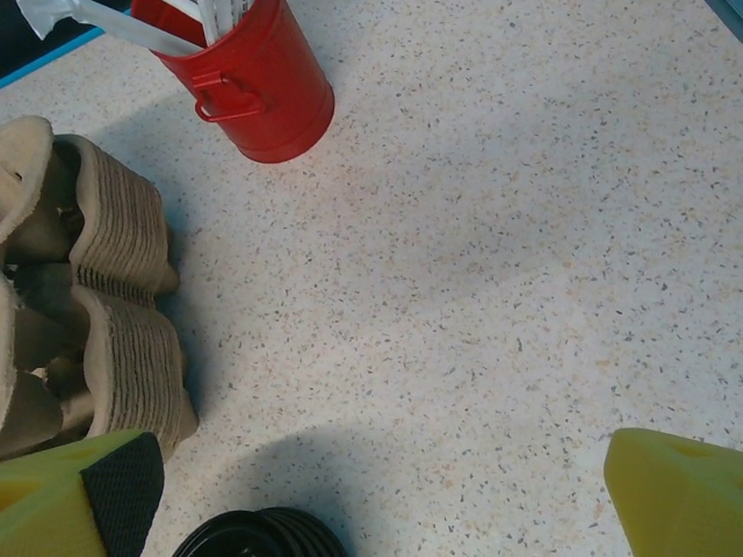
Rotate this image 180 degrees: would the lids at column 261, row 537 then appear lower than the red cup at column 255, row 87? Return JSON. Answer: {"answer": "no"}
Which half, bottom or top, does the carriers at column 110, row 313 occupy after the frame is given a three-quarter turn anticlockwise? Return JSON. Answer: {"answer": "top"}
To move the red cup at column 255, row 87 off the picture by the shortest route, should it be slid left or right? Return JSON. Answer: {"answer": "left"}
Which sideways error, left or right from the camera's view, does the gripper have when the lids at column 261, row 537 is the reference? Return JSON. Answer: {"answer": "right"}
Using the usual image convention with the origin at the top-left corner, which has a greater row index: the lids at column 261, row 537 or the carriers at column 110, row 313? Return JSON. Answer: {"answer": "the lids"}
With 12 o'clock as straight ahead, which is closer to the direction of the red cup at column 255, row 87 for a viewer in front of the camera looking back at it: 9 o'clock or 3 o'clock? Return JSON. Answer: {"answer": "3 o'clock"}
